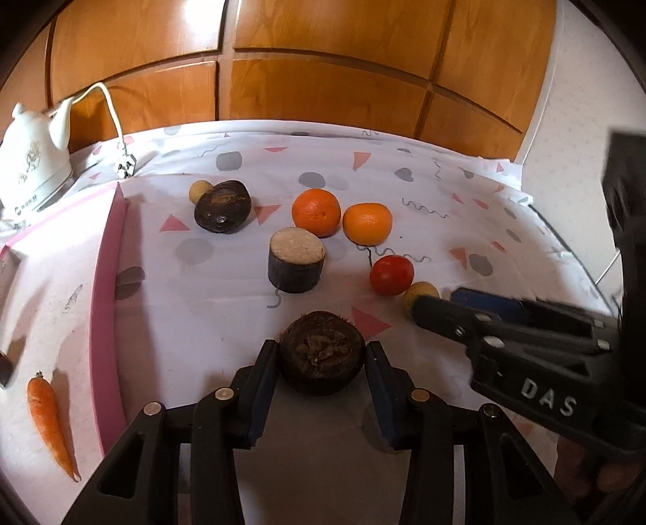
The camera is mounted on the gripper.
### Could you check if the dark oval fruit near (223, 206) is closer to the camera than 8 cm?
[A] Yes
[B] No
[B] No

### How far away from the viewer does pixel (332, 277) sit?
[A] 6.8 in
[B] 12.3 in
[A] 6.8 in

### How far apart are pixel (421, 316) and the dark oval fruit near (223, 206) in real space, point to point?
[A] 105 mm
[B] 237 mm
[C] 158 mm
[C] 158 mm

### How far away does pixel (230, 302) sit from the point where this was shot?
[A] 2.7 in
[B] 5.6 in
[B] 5.6 in

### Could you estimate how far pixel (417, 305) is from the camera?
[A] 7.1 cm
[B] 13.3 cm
[B] 13.3 cm

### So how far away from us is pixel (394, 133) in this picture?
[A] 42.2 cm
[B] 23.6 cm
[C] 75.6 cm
[A] 42.2 cm

